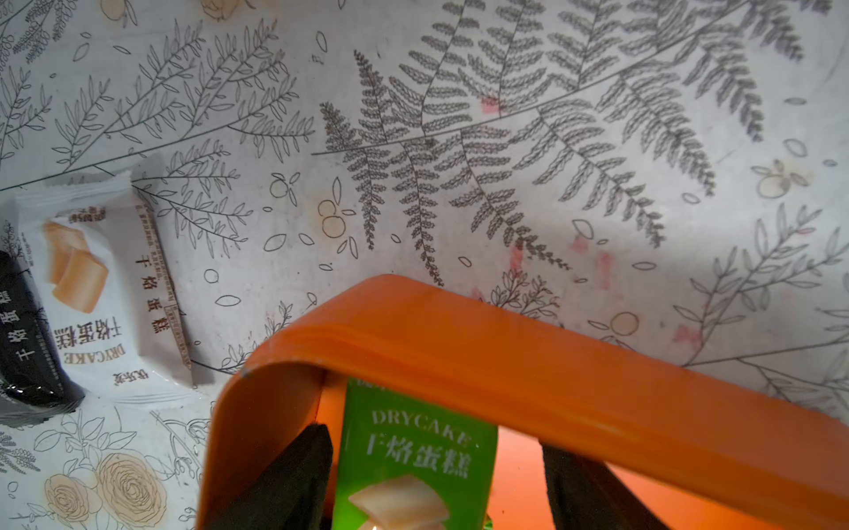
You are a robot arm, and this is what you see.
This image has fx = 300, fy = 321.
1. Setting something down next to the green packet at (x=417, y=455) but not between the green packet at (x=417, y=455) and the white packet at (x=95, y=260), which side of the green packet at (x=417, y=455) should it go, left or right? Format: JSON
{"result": "right"}
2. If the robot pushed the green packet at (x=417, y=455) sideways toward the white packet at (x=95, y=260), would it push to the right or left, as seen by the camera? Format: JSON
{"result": "left"}
